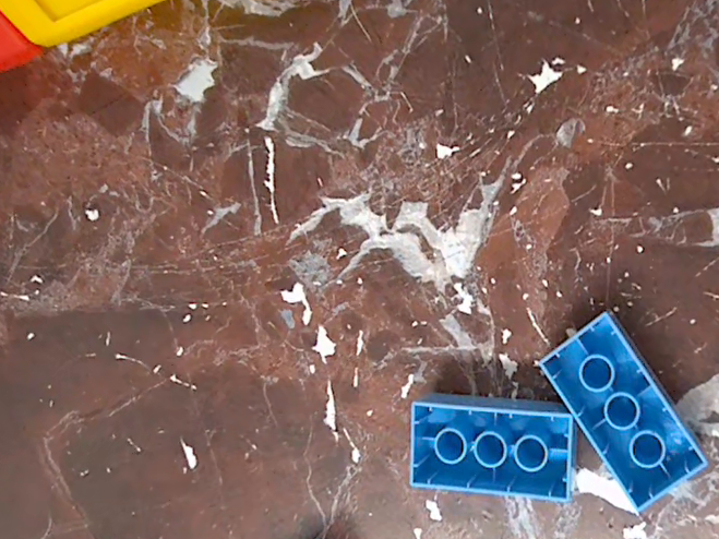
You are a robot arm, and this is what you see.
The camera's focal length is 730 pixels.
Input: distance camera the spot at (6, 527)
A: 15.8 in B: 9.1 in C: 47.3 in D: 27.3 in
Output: A
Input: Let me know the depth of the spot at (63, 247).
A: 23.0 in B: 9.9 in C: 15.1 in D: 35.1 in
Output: C
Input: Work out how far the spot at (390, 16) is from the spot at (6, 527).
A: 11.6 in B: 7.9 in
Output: A
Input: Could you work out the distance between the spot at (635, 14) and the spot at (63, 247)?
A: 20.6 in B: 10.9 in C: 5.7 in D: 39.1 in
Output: B
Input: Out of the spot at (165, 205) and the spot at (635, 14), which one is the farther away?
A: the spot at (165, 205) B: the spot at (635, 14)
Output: A
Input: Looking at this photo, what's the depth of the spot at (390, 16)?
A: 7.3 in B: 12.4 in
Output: B
